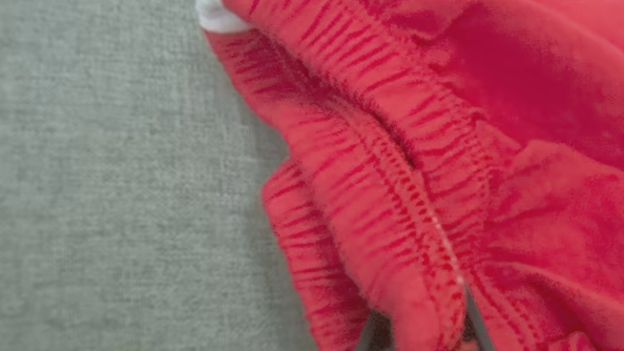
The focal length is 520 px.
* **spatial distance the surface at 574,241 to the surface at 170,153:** 89 mm.
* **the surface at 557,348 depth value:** 91 mm.
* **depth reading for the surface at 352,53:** 106 mm.
